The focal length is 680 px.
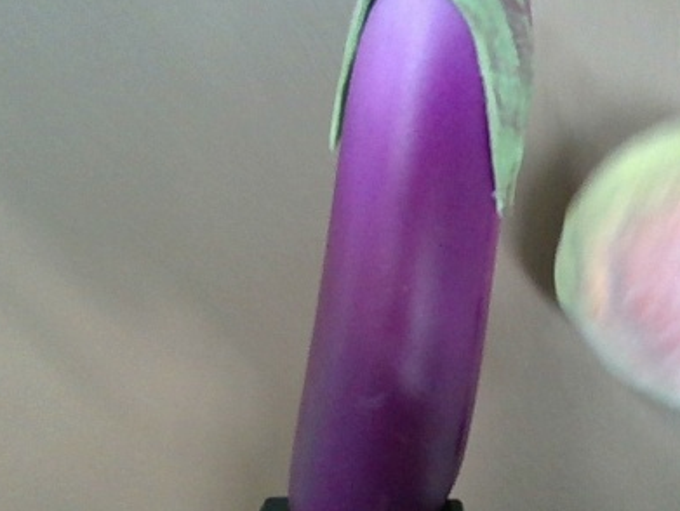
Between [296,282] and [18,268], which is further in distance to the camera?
[18,268]

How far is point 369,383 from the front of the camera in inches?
4.92

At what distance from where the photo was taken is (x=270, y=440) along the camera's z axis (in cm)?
25.0

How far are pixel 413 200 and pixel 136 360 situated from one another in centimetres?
17.6

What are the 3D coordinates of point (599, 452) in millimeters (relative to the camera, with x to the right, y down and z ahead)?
(87, 66, 214)

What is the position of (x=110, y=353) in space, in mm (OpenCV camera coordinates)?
(-88, 38, 266)

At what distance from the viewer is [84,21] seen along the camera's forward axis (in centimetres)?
25.3

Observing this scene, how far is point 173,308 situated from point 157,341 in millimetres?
15

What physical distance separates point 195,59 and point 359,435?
0.532 ft

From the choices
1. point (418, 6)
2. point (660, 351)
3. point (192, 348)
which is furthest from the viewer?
point (192, 348)

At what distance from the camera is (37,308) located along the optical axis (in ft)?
0.90

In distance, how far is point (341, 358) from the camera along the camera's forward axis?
12.7 centimetres

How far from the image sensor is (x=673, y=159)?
0.16 meters

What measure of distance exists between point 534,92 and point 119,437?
7.91 inches

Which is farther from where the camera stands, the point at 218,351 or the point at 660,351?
the point at 218,351

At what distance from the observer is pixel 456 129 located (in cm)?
11.8

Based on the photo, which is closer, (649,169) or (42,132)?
(649,169)

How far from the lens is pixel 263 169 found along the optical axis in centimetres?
23.9

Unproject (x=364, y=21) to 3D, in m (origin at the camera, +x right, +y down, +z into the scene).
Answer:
(0.005, -0.044, 0.131)

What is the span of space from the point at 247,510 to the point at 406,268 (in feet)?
0.56

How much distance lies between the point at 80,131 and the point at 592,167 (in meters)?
0.18

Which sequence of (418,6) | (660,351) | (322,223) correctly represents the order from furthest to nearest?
(322,223), (660,351), (418,6)

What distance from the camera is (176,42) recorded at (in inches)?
9.60
